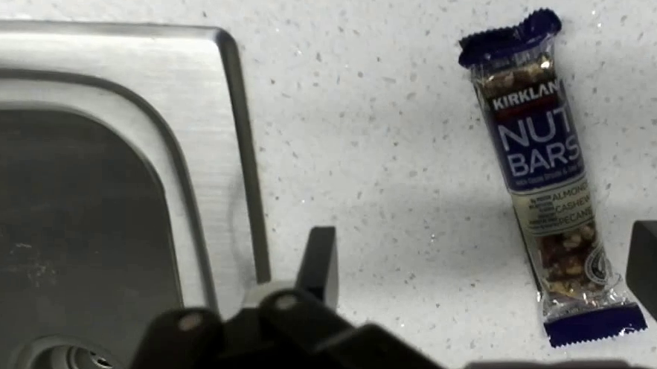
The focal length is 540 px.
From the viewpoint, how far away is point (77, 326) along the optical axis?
0.486 meters

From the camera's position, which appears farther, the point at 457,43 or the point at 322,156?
the point at 322,156

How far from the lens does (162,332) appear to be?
10.7 centimetres

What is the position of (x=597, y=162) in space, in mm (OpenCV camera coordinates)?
(125, -10, 242)

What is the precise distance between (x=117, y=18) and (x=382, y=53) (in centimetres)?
11.9

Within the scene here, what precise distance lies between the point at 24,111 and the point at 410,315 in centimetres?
22.0

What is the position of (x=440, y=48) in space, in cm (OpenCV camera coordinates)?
(4.9, -5.9, 23.3)

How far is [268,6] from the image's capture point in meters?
0.238

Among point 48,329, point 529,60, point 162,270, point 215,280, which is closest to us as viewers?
point 529,60

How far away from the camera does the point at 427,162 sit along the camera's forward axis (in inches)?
10.01

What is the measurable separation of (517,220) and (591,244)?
36 mm

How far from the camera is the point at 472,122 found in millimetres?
244

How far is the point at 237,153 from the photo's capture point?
26.3cm

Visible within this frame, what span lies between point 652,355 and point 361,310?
6.22 inches

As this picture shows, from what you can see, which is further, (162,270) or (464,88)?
(162,270)

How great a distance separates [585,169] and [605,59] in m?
0.051

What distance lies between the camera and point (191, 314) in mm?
113

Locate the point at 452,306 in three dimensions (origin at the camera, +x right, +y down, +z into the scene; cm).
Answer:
(6.6, 6.5, 28.2)

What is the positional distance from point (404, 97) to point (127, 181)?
257 mm

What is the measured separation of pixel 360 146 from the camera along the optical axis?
0.841 feet

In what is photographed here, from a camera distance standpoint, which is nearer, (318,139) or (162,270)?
(318,139)

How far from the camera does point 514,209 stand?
0.842ft

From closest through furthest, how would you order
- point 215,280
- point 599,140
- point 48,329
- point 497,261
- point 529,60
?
point 529,60 < point 599,140 < point 497,261 < point 215,280 < point 48,329
